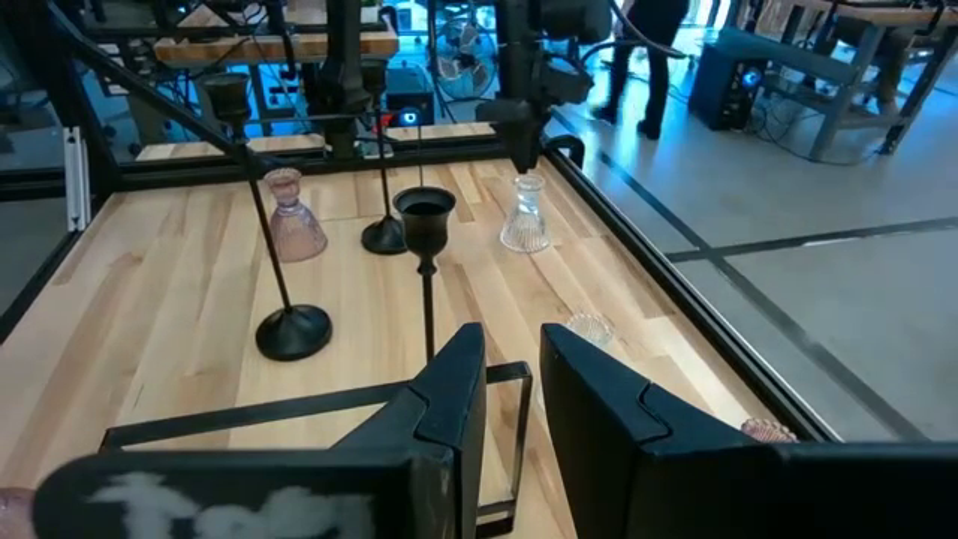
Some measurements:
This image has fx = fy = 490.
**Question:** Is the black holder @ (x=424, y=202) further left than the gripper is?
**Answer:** yes

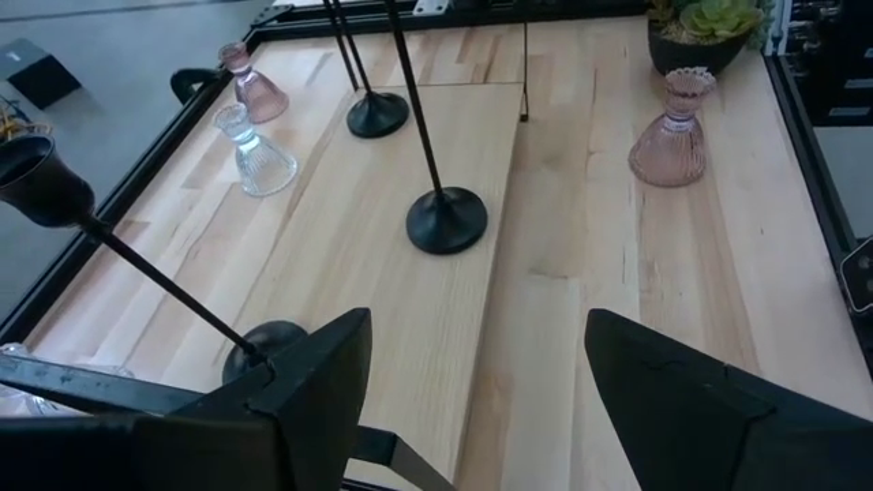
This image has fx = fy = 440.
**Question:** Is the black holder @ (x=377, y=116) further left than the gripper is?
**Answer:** yes

